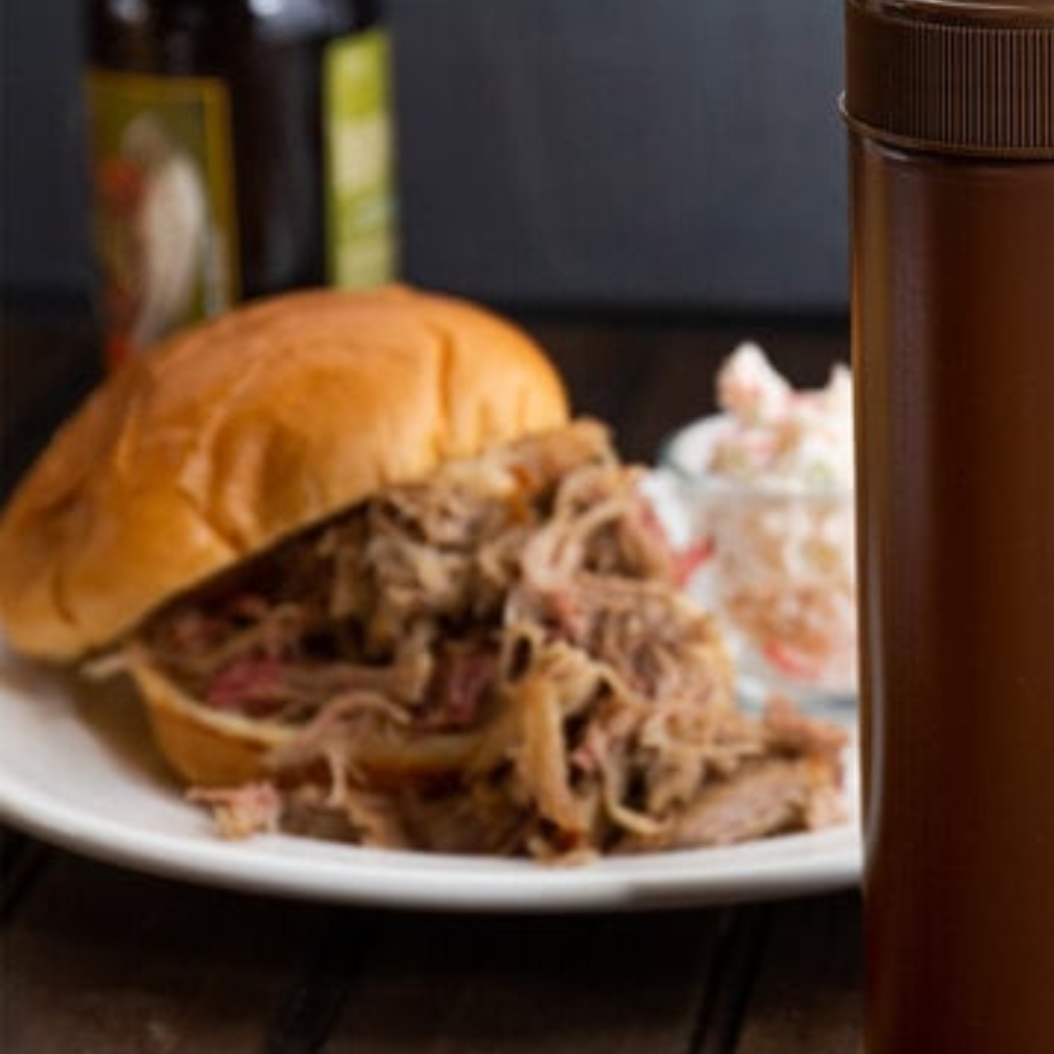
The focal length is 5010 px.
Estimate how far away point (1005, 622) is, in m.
0.72
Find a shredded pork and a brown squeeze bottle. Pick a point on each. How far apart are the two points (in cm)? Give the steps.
Shredded pork: at (490, 675), depth: about 81.6 cm
Brown squeeze bottle: at (1043, 519), depth: about 71.3 cm
Offset across the image: about 9.1 cm
Depth offset = 81.6 - 71.3 = 10.3 cm
Straight-line distance = sqrt(offset across the image^2 + depth offset^2) = sqrt(9.1^2 + 10.3^2) = 13.7 cm
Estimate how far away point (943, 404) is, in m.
0.71
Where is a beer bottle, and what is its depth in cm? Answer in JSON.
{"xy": [228, 7], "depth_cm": 102.9}
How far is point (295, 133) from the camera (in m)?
1.04
